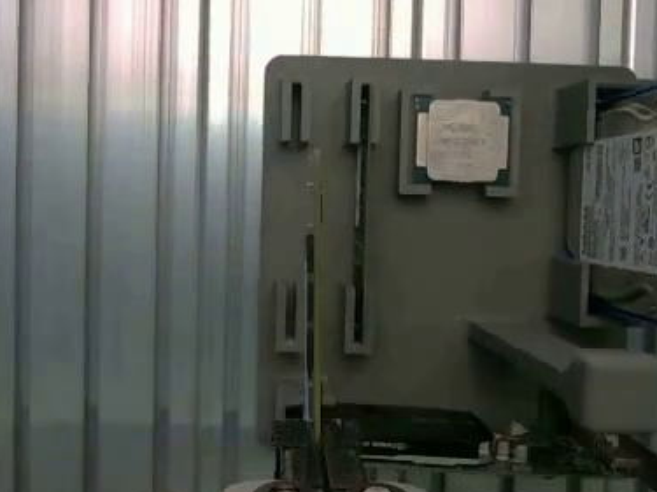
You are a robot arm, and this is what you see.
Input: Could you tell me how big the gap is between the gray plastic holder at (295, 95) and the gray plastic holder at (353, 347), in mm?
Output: 76
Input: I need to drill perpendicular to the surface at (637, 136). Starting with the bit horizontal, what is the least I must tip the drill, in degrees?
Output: 1
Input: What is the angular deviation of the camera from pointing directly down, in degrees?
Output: 6
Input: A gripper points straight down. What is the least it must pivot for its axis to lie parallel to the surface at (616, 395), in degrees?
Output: 88
